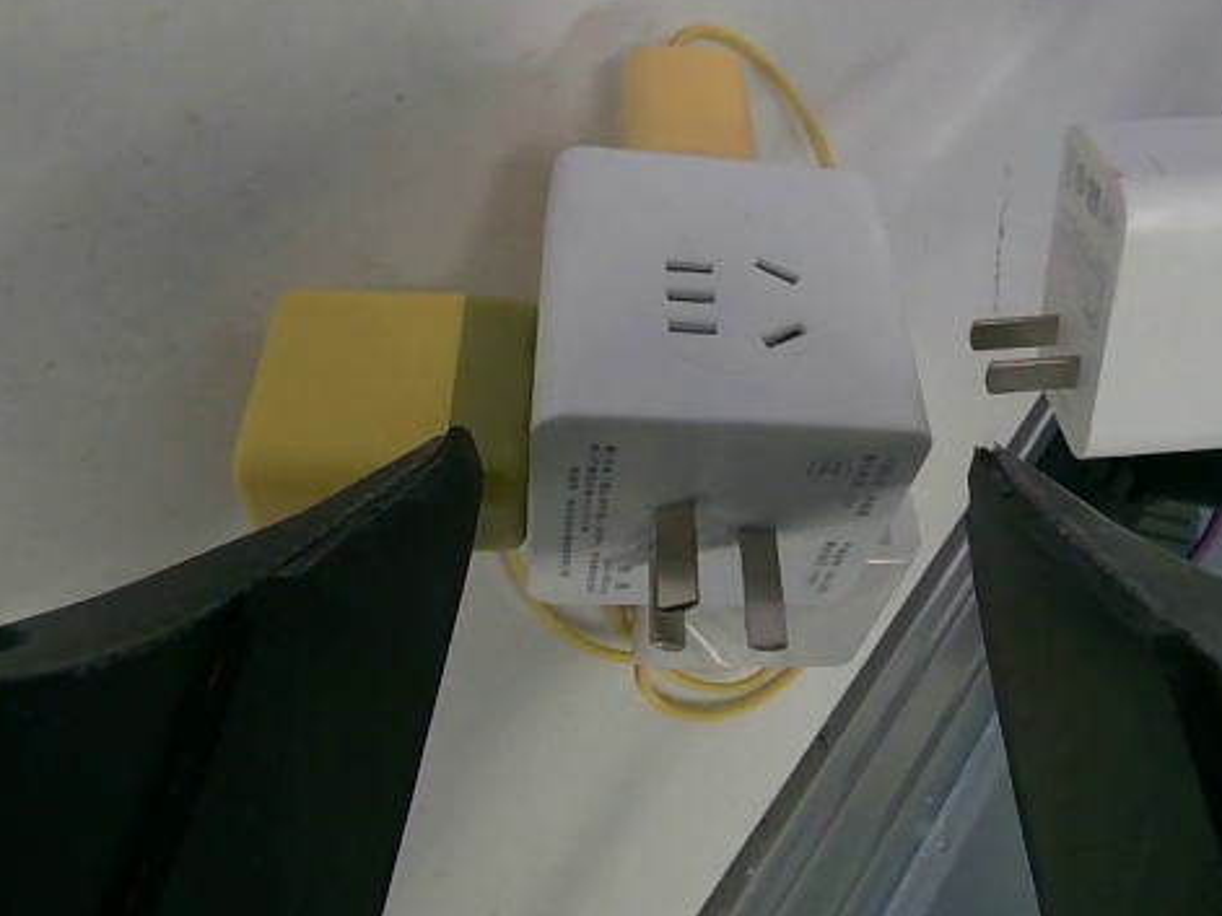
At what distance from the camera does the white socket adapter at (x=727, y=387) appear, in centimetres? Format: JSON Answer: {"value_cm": 15.2}
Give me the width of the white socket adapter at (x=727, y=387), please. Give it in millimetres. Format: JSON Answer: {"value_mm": 58}
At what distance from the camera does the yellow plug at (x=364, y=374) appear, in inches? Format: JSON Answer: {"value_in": 6.6}
